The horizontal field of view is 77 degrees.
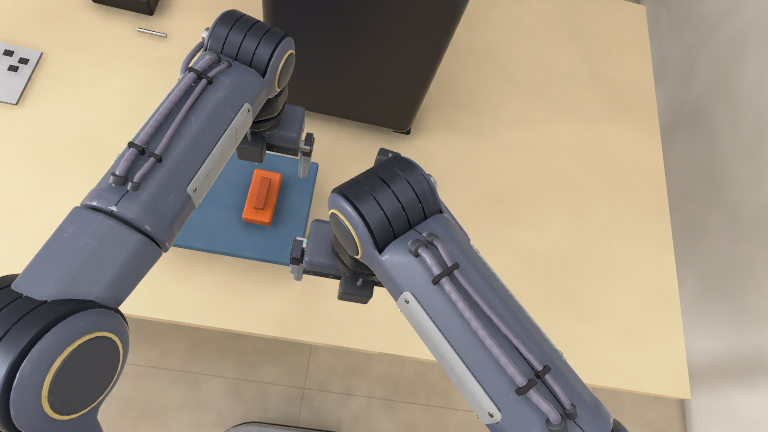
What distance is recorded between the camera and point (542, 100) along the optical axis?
1.10 meters

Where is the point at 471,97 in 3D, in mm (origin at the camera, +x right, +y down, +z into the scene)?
(195, -264, 1069)

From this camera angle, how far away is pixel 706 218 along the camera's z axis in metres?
1.79

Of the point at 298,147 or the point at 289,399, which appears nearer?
the point at 298,147

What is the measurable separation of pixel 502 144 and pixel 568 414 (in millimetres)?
809

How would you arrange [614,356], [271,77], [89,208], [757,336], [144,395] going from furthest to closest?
[757,336], [144,395], [614,356], [271,77], [89,208]

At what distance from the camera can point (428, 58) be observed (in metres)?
0.77

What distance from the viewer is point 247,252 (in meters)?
0.76

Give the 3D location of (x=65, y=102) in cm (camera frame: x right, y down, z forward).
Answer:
(-58.7, -20.9, 88.3)

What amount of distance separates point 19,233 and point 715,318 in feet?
6.54

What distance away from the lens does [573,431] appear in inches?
11.45

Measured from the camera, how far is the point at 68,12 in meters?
0.95

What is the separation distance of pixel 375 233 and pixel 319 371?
1.31m

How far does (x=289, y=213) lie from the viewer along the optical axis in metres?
0.80

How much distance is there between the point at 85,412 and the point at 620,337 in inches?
35.41

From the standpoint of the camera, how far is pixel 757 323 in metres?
1.51

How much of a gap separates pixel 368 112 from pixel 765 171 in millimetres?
1453

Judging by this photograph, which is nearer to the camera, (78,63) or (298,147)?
(298,147)

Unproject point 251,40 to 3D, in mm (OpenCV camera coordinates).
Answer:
(-122, -162, 443)

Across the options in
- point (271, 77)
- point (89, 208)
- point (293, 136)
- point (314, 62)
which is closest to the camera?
point (89, 208)

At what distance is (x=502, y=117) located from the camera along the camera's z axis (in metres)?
1.06

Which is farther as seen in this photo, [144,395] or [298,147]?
[144,395]

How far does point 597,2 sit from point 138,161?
1.28 m
